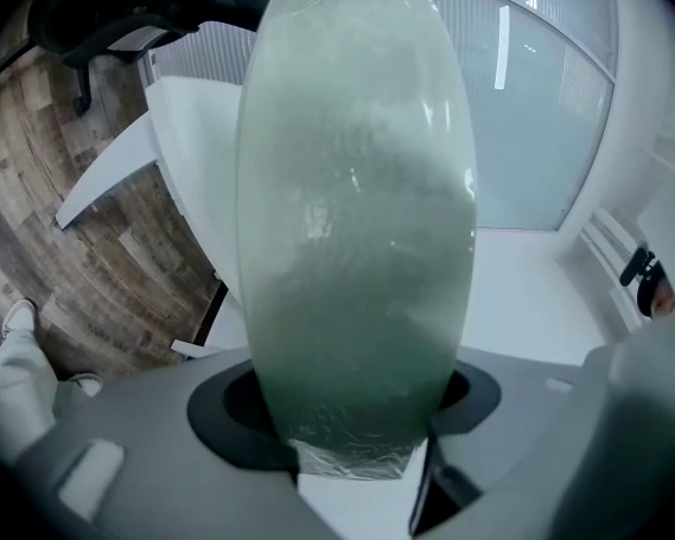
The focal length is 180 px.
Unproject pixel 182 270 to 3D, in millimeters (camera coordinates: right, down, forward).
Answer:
(-845, 15, 815)

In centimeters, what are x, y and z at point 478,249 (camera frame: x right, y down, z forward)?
(88.9, -11.4, 93.8)

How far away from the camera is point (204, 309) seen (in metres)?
0.979

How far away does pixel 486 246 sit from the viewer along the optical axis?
91.0cm

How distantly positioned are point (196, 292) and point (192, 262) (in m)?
0.175

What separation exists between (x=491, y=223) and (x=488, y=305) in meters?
0.469

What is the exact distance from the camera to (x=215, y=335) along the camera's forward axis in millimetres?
949

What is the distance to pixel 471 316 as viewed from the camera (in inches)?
32.06

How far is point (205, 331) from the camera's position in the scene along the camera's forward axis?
947mm

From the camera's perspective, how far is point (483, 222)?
0.788 metres

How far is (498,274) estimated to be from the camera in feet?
2.961

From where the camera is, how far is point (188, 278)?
86.0cm

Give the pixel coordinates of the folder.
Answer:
(354, 226)
